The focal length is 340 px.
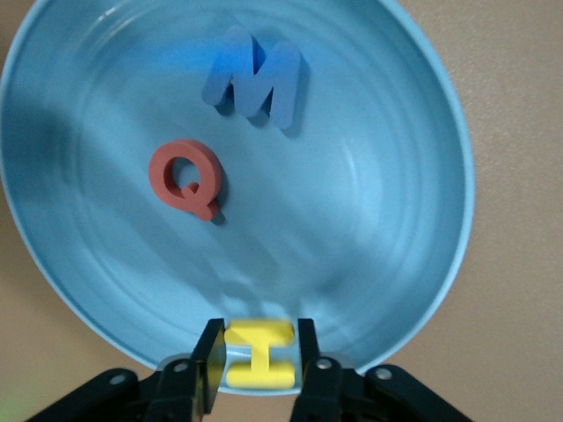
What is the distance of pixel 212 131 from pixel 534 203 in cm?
13.7

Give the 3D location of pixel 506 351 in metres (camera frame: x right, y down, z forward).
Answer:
(0.109, 0.068, 0.165)

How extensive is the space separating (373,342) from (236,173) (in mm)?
98

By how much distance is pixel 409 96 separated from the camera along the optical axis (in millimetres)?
120

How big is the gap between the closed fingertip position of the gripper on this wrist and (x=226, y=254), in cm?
4.3

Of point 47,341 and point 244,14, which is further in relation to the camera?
point 47,341

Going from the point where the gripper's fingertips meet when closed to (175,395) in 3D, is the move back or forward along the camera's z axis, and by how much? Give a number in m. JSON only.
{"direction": "back", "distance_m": 0.068}

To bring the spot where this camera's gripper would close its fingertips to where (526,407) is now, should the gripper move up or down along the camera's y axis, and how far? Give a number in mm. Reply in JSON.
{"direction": "down", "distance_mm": 41}

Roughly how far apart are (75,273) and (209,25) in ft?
0.449

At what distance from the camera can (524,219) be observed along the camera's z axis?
14.1 centimetres

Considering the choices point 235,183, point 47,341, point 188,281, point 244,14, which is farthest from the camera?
point 47,341

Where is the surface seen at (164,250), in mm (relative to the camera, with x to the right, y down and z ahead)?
(-60, 19, 172)

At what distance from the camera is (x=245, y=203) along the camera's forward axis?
15.6 centimetres

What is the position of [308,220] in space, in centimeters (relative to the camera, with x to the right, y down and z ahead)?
(1.1, 0.4, 15.4)

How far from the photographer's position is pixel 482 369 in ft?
0.562

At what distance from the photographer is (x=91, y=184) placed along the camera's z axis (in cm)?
16.3

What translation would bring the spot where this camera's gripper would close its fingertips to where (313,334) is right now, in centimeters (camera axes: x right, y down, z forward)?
(2.3, -0.9, -2.3)

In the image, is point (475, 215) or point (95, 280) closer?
point (475, 215)

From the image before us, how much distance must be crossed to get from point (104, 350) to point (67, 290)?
6.7 centimetres

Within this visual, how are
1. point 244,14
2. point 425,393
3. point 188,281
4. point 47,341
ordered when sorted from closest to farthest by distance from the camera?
point 425,393 < point 244,14 < point 188,281 < point 47,341

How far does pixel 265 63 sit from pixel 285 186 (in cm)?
5.1

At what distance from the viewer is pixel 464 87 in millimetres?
128

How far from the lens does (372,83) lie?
12.5 centimetres

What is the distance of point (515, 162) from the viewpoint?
0.440ft

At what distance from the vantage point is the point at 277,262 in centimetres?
16.4

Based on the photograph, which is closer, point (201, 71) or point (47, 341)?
point (201, 71)
